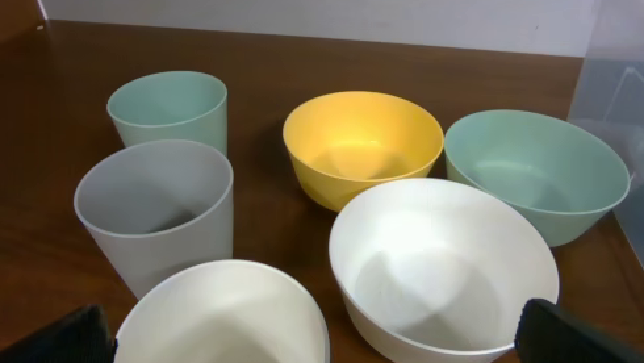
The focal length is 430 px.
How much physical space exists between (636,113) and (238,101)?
0.343m

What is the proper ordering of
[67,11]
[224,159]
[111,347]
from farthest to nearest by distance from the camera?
[67,11], [224,159], [111,347]

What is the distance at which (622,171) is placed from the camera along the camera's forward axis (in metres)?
0.279

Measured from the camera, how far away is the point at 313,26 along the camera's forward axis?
57.8cm

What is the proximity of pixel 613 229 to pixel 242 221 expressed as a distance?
0.267 m

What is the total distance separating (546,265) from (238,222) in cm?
20.1

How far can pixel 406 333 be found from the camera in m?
0.242

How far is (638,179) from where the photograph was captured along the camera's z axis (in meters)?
0.279

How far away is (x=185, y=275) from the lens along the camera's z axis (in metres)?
0.173

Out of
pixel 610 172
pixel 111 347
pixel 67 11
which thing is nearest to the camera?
pixel 111 347

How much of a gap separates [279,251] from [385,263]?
2.86 inches

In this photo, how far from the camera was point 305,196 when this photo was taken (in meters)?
0.335

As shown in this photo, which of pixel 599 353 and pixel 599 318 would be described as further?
pixel 599 318

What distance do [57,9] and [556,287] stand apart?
0.732m

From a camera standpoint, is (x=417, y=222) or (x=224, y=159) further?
(x=417, y=222)

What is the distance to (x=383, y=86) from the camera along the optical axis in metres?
0.477

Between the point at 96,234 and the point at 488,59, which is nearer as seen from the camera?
the point at 96,234

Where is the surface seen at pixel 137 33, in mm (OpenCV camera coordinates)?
(-264, -211, 602)

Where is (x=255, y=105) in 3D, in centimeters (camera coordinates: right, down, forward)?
(-6.9, -7.9, 44.4)

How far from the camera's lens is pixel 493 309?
9.74 inches

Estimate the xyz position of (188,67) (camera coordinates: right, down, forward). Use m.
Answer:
(-0.162, -0.138, 0.513)

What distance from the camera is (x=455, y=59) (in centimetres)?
53.0

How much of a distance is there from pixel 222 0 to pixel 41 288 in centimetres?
44.4
